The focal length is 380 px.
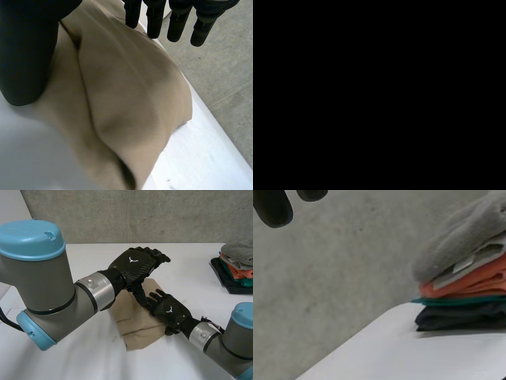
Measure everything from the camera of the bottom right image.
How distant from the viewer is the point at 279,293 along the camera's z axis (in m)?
0.78

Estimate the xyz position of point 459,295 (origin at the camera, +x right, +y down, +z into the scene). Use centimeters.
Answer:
(13.4, 1.7, 62.2)

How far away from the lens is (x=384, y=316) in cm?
93.2

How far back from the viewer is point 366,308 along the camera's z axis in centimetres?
92.9

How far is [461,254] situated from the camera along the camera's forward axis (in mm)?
560

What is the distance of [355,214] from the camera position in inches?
37.33

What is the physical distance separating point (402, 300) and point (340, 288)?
0.20 m

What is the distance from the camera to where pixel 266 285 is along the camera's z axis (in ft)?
2.50

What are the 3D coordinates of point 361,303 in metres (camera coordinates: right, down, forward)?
(-0.042, 0.044, 0.920)

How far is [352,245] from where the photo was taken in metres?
0.93

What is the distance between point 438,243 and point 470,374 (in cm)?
22.0

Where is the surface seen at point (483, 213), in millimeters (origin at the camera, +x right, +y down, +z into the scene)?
(141, -97, 512)

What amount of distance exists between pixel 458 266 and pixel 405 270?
0.48 metres

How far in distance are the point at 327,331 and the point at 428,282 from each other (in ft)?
0.99

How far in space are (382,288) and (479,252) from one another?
0.46 metres

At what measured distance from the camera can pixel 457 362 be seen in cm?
53.4

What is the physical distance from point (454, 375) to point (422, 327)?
0.588ft

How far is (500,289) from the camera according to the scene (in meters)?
0.56
